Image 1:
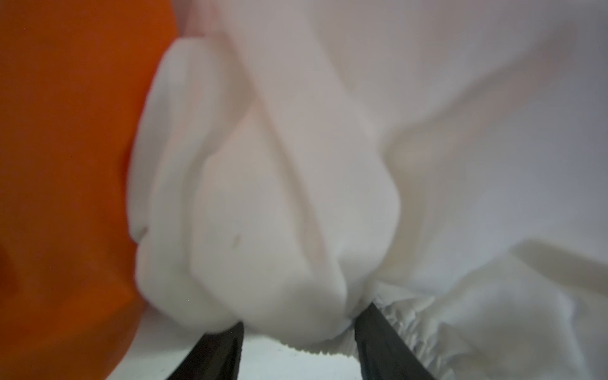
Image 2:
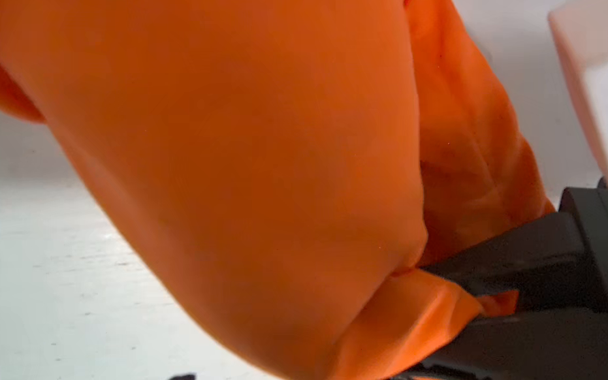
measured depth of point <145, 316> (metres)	0.163
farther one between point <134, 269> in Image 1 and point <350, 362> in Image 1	point <350, 362> in Image 1
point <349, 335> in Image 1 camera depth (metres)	0.086
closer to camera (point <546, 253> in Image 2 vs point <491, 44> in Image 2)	point <546, 253> in Image 2
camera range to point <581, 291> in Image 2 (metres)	0.124
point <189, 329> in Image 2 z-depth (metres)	0.169
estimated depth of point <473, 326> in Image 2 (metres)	0.120
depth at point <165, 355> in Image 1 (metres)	0.098
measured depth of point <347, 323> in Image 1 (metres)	0.082
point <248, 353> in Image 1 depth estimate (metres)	0.104
